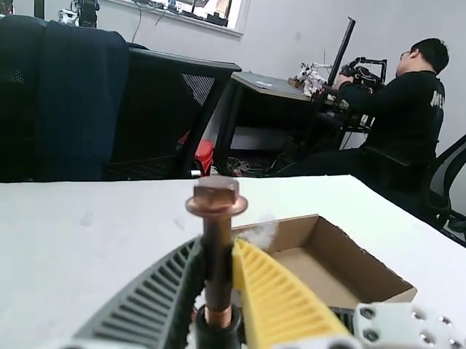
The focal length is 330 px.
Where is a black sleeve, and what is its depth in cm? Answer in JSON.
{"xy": [387, 101], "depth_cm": 152.6}
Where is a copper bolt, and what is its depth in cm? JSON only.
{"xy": [217, 201], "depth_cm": 10.9}
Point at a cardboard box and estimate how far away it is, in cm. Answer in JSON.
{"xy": [346, 276], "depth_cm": 41.0}
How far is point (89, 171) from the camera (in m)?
0.495
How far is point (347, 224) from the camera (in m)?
0.543
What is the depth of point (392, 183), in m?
1.583
